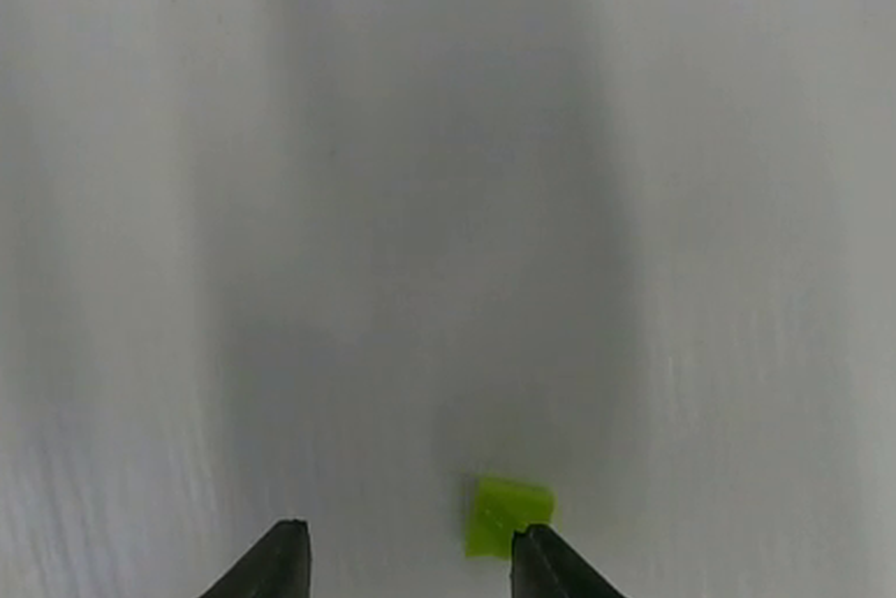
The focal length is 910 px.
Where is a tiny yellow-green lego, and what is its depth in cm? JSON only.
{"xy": [505, 506], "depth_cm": 19.3}
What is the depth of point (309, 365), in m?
0.196
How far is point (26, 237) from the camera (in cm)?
19.4
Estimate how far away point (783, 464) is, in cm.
19.5
